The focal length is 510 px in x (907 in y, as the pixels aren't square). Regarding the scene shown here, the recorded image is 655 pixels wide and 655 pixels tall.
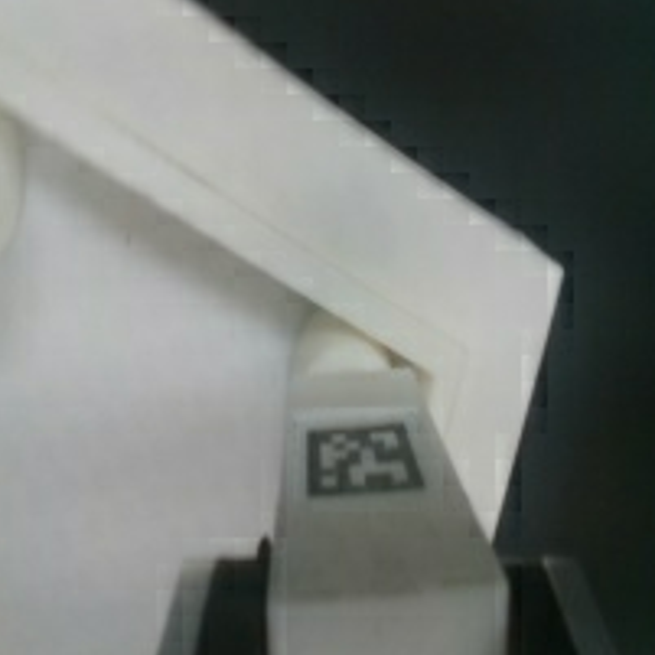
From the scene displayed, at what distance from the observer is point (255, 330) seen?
162mm

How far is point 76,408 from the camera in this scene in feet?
0.536

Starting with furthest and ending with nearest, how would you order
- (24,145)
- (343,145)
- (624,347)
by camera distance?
(624,347)
(24,145)
(343,145)

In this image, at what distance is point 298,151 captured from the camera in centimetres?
12.8

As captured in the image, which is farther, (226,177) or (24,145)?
(24,145)

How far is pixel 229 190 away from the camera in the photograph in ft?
0.423

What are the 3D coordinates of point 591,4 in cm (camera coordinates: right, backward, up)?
(7.9, -15.2, 5.4)

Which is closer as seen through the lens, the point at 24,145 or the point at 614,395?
the point at 24,145

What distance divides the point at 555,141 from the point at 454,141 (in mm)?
32

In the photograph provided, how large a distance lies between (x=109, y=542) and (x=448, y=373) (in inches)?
4.47

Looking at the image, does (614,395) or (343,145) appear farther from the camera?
(614,395)

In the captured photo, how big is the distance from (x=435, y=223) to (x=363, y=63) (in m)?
0.039

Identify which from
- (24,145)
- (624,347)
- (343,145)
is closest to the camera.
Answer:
(343,145)

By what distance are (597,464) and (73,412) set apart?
0.174 m

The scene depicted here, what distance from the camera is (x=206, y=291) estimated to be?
160 mm

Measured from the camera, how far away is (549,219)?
0.162 m

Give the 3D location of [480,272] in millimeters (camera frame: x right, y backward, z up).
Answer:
(41, -135, 8)

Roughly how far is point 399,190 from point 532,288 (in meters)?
0.040

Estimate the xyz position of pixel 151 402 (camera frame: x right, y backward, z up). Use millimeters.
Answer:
(-55, -164, -13)

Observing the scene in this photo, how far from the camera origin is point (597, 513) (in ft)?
0.591

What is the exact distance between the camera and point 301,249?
0.434 feet

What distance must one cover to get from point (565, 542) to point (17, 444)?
0.601 feet

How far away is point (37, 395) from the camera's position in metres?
0.162
